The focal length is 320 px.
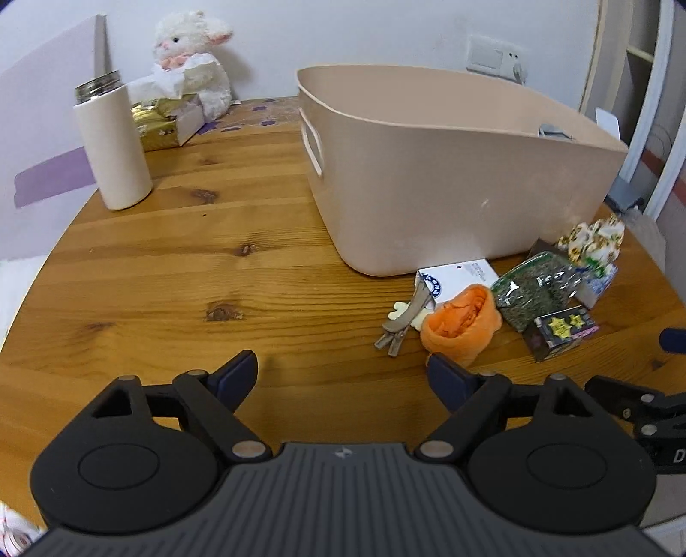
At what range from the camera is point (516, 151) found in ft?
0.51

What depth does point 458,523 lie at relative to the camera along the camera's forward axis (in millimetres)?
38

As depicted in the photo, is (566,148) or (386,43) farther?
(386,43)

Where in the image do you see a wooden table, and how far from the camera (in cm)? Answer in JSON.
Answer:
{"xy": [215, 257], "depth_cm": 24.2}

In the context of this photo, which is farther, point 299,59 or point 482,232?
point 299,59

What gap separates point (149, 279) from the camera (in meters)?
0.22

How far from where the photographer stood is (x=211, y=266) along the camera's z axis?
23.5 cm

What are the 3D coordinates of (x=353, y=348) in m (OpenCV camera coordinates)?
(0.005, 0.042, 0.189)

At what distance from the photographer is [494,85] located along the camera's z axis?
0.31 metres

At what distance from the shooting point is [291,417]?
15.8 centimetres

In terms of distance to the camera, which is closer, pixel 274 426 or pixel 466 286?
pixel 274 426

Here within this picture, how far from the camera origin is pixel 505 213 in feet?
0.64

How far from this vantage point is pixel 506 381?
0.291 ft

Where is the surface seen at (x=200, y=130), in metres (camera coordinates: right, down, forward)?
(-0.239, -0.246, 0.453)

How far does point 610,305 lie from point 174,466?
0.32 meters

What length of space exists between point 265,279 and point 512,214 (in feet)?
0.60

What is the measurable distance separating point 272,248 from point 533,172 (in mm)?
200

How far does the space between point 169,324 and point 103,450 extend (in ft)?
0.54
